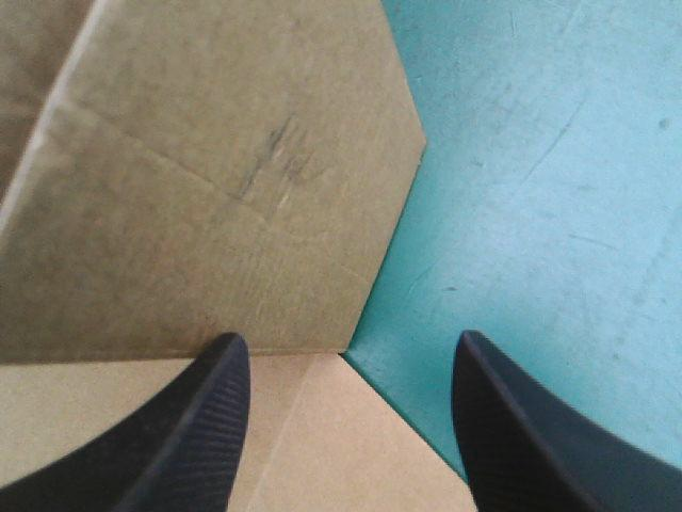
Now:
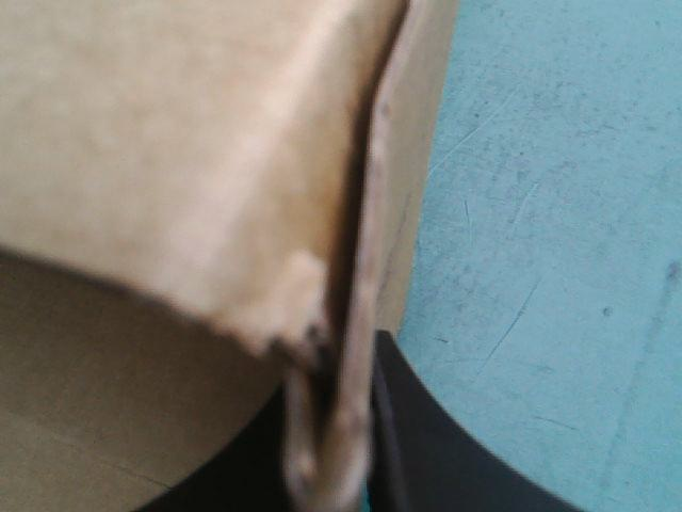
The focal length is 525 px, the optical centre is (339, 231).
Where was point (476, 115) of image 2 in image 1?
out of view
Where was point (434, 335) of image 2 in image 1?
[467, 159]
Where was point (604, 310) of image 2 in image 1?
[660, 123]
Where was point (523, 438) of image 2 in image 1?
[555, 256]
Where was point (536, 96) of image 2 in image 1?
out of view
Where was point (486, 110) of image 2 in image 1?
out of view
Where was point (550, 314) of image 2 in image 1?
[597, 130]
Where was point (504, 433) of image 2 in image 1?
[535, 251]
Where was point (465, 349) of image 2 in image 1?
[499, 171]
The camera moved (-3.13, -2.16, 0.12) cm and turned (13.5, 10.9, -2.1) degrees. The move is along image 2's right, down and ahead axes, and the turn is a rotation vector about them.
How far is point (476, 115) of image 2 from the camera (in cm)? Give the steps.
Same point in image 1: out of view, so can't triangulate
Depth ≈ 28.0 cm
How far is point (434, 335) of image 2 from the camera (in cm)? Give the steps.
Same point in image 1: (467, 159)
Lens distortion: small
With the camera's turn undone = (467, 159) rotated by (-13.5, -10.9, 2.1) degrees = (364, 287)
Shift in x = 364 - 434 = -70 px
Pixels from centre = 364 - 339 = 25 px
Depth = (focal length × move right - pixels from centre × move ahead) / shift = (525 × (-3.13) - 25 × 0.12) / (-70) = (-1643.25 - 3) / (-70) = -1646.25 / (-70) = 23.5 cm
